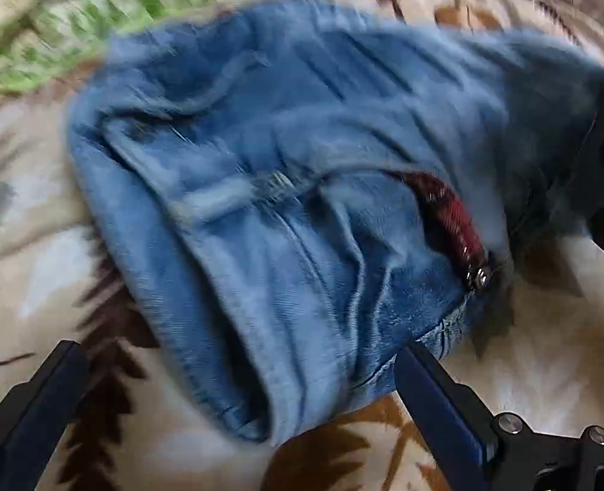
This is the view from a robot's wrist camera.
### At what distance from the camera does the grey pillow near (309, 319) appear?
No grey pillow in view, so I can't say.

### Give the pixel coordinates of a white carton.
I'd need a view that shows the white carton, and this one doesn't.

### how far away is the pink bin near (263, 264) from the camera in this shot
No pink bin in view, so I can't say.

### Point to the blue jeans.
(301, 199)

